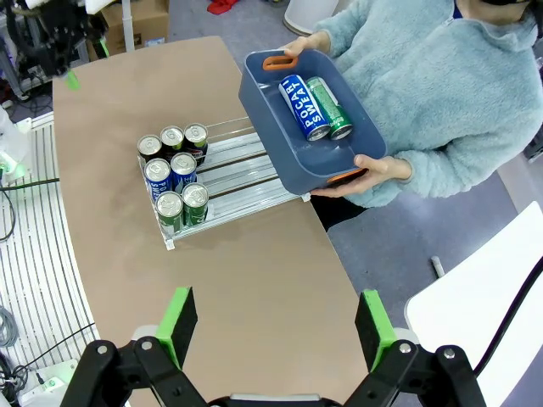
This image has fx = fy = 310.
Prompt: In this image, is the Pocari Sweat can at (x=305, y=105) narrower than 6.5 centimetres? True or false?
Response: true

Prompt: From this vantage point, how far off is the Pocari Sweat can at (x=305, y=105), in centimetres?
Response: 55.7

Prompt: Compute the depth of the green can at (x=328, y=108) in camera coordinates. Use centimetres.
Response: 56.6

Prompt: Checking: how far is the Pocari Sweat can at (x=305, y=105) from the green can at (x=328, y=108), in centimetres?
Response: 4.8

